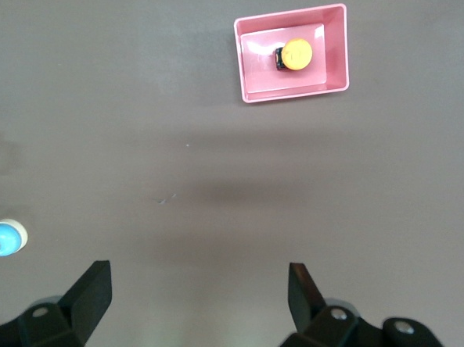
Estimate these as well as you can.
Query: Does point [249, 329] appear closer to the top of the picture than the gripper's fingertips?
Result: No.
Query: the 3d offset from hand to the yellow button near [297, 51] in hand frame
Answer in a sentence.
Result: 10.9 cm right, 17.2 cm up and 24.2 cm forward to get there.
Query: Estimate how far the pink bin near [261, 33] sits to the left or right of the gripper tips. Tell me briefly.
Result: Around 7.3 cm right.
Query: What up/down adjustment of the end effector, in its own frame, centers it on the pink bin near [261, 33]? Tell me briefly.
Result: About 21.6 cm up.
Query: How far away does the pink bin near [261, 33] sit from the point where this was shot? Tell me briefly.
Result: 45.5 cm from the camera.
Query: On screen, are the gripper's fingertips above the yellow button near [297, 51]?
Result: No.
